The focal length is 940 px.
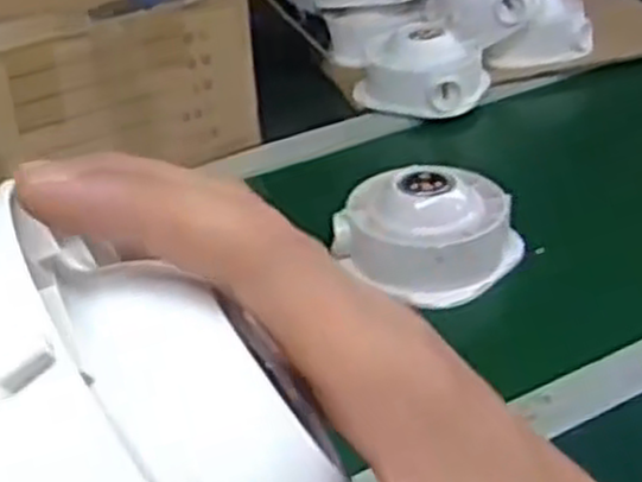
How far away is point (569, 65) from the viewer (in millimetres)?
1071

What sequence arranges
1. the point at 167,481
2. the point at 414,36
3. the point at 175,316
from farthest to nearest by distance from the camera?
1. the point at 414,36
2. the point at 175,316
3. the point at 167,481

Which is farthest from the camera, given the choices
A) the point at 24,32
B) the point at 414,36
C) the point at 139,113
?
the point at 414,36

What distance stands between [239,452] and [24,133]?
0.703 m

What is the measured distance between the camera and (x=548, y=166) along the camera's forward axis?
1.145 m

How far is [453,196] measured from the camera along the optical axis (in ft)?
2.499

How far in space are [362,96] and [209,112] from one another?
20.3 cm

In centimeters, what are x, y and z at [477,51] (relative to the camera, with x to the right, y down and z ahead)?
(17.0, -20.7, 103.1)

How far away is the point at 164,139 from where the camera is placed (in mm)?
889

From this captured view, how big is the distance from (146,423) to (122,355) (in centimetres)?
1.4

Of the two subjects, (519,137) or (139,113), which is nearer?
(139,113)

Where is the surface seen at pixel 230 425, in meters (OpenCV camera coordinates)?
(-0.016, 0.033, 0.168)

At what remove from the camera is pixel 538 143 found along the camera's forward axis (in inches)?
44.31

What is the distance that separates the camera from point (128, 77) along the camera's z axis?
848 millimetres

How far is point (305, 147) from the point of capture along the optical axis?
38.37 inches

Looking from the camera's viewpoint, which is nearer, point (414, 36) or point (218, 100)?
point (218, 100)

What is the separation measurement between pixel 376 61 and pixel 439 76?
0.075 metres

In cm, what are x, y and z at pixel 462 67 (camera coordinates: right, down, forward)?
(14.9, -18.4, 99.7)

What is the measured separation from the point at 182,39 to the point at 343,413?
73.2cm

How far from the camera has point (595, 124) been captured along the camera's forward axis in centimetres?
115.4

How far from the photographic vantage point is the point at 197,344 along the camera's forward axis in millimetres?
173

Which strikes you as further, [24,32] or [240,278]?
[24,32]
